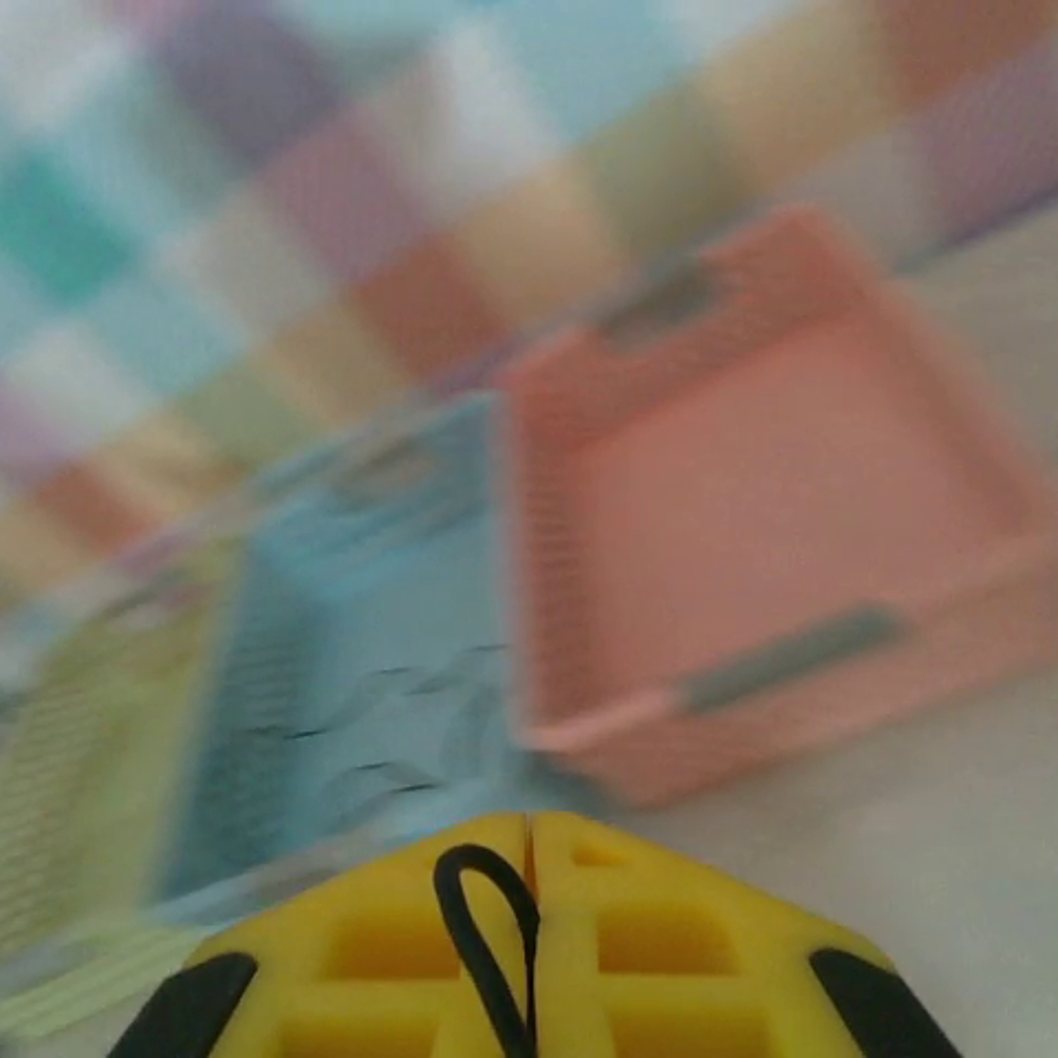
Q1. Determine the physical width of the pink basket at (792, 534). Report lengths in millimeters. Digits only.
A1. 214

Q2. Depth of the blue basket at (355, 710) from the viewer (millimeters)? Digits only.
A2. 543

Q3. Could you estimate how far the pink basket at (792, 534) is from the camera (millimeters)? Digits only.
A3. 439

